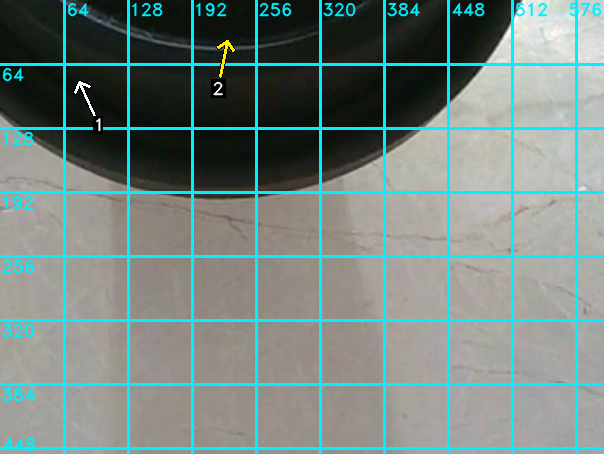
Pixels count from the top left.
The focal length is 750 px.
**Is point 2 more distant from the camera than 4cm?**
yes

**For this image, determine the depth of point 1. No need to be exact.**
That's 9cm.

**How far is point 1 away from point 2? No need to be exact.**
My estimate is 2cm.

